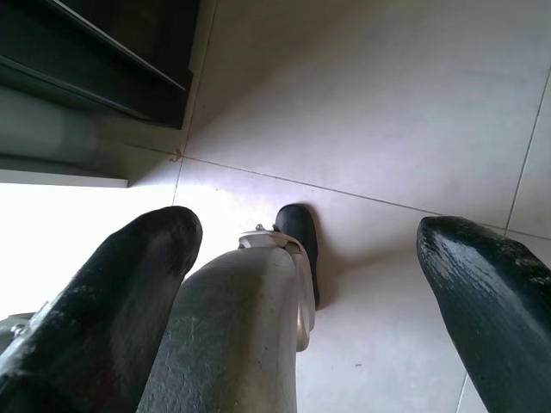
Operator: The spot at pixel (388, 375) nearer to the lens than the spot at pixel (162, 327)?
[A] No
[B] Yes
Robot: A
Operator: The spot at pixel (499, 151) nearer to the lens than the spot at pixel (20, 28)?
[A] Yes
[B] No
Robot: B
Operator: The spot at pixel (430, 397) nearer to the lens than the spot at pixel (51, 65)?
[A] No
[B] Yes
Robot: A
Operator: Is the spot at pixel (325, 186) less than 30 centimetres out from the lens?
[A] No
[B] Yes
Robot: A
